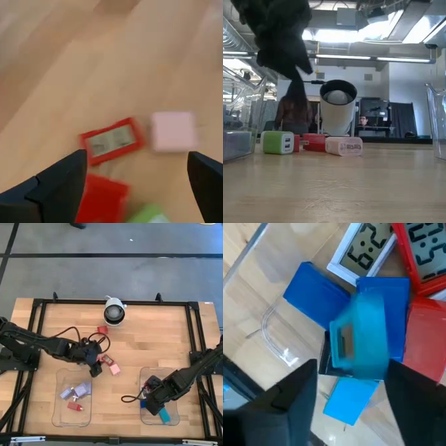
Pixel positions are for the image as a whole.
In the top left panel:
the pink block @ (174,130) real width (inches) ... 1.9
the flat red block @ (112,140) depth (inches) ... 9.0
